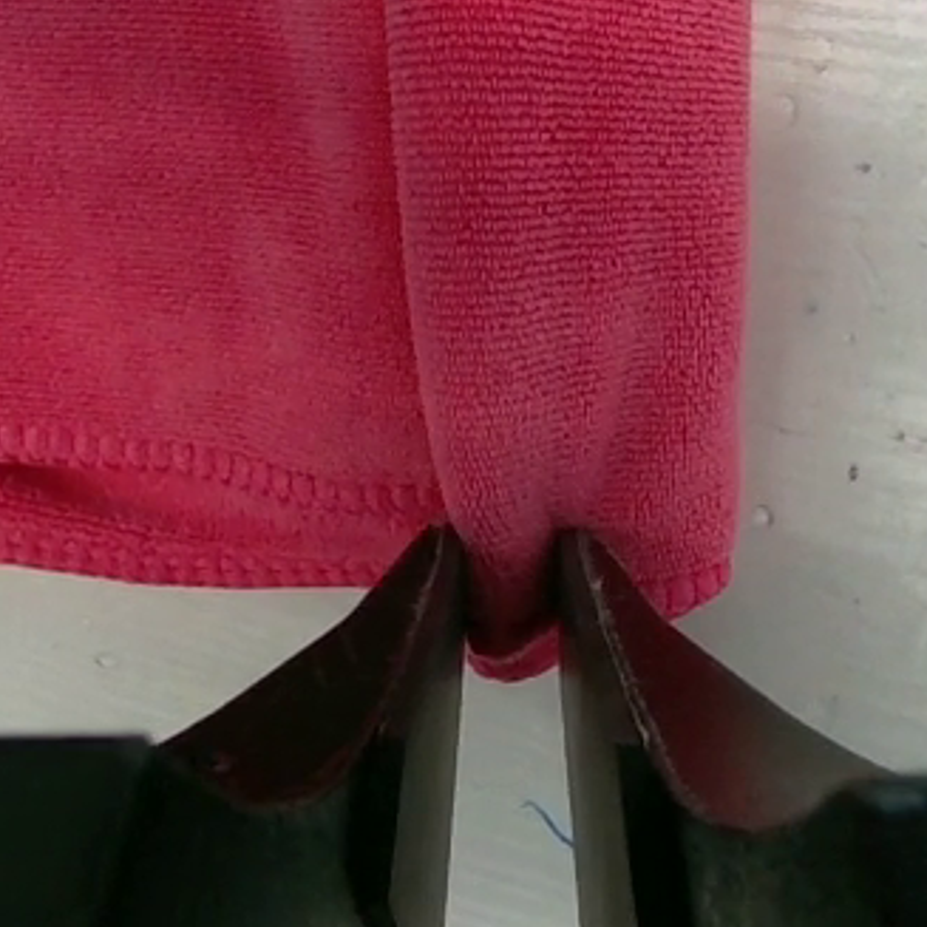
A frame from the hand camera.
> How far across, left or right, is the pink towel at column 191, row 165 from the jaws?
4.5 cm left
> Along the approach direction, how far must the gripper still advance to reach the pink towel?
About 4.7 cm
